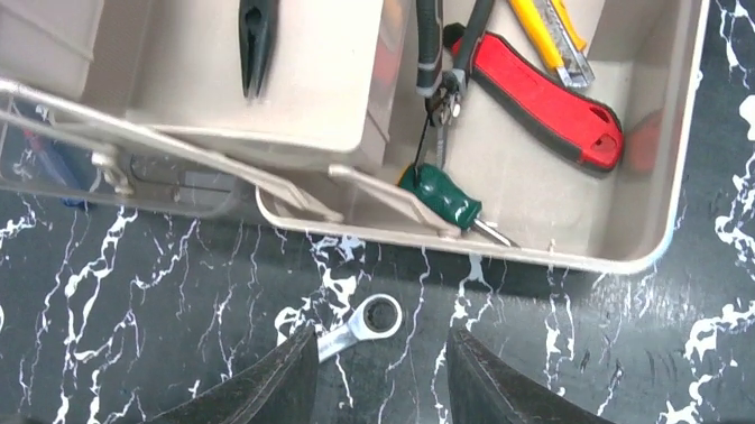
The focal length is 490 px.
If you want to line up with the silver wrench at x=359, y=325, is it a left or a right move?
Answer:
left
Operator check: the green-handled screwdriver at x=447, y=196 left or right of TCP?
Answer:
right
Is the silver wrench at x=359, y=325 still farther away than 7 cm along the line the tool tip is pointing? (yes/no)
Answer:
yes
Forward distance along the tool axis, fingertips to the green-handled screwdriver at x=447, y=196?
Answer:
16.8 cm
